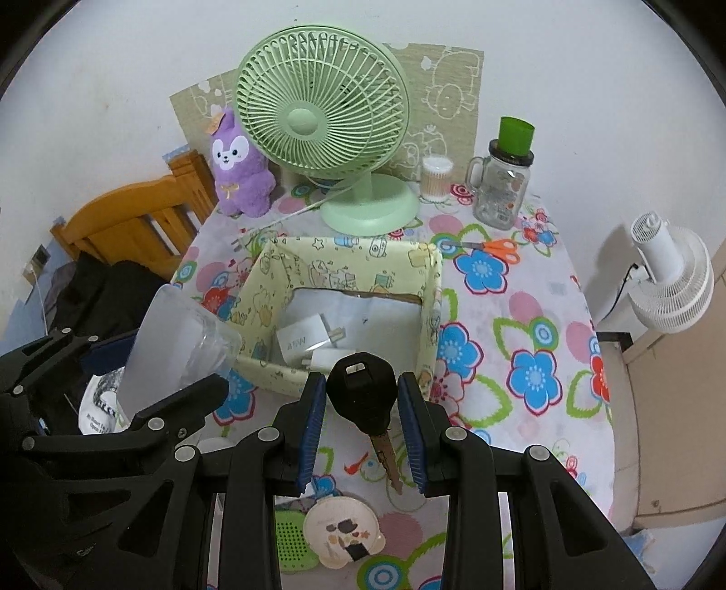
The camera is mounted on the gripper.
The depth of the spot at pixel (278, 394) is 30.8 centimeters.
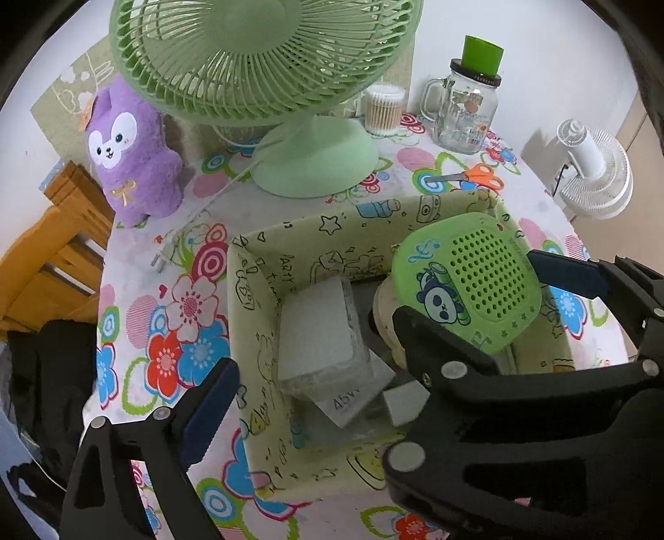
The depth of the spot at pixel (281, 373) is 14.8 centimeters.
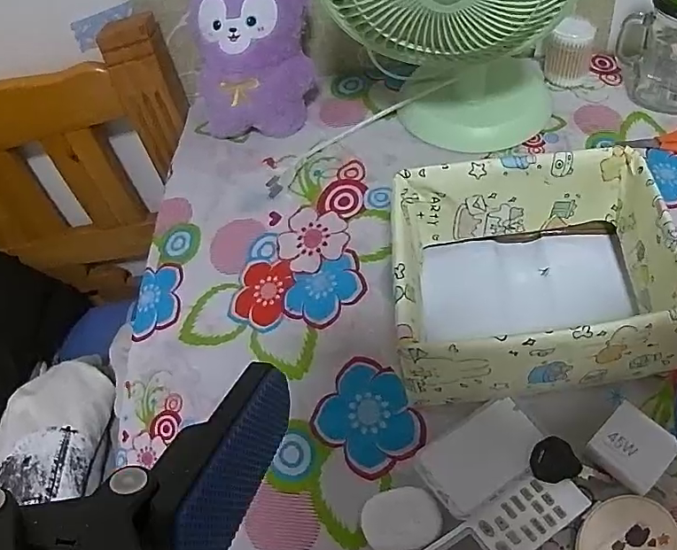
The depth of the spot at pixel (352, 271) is 48.3 centimeters.
